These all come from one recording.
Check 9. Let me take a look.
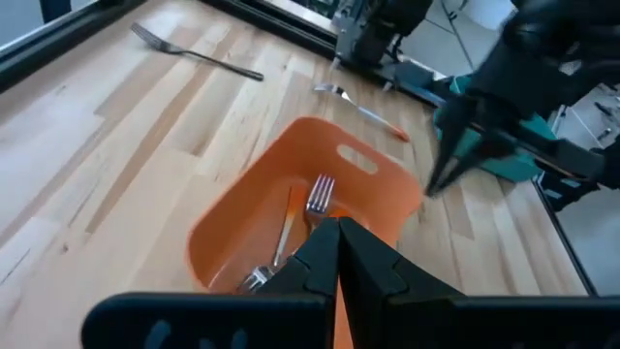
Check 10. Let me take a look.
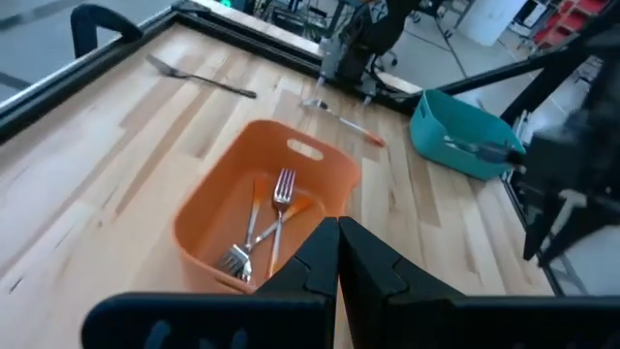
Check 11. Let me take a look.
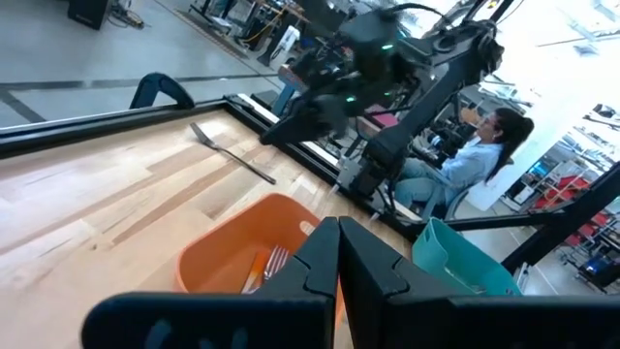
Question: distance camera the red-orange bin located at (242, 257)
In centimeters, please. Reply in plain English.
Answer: The camera sees the red-orange bin located at (242, 257) at a depth of 36.9 centimeters.

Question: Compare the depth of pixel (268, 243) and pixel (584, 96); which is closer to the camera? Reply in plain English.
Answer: Of pixel (268, 243) and pixel (584, 96), the one in front from the camera's view is pixel (268, 243).

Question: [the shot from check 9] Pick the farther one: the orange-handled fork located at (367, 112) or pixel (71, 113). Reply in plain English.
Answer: Of the orange-handled fork located at (367, 112) and pixel (71, 113), the camera is farther from the orange-handled fork located at (367, 112).

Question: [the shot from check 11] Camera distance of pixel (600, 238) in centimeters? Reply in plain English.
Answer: The picture puts pixel (600, 238) at a depth of 472.6 centimeters.

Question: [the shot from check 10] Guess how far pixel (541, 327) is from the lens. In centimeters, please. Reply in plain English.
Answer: Pixel (541, 327) lies at roughly 3.6 centimeters from the camera.

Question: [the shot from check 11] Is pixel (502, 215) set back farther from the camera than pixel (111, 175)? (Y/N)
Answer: Y

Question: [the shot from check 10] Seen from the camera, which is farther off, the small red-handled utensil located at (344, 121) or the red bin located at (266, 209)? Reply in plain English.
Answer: Checking the small red-handled utensil located at (344, 121) against the red bin located at (266, 209), the farther from the camera turns out to be the small red-handled utensil.

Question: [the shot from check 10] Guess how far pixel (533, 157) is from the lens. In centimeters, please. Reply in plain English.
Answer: The picture puts pixel (533, 157) at a depth of 26.4 centimeters.

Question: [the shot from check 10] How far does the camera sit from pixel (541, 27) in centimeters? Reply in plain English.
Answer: Relative to the camera, pixel (541, 27) sits at a depth of 459.0 centimeters.

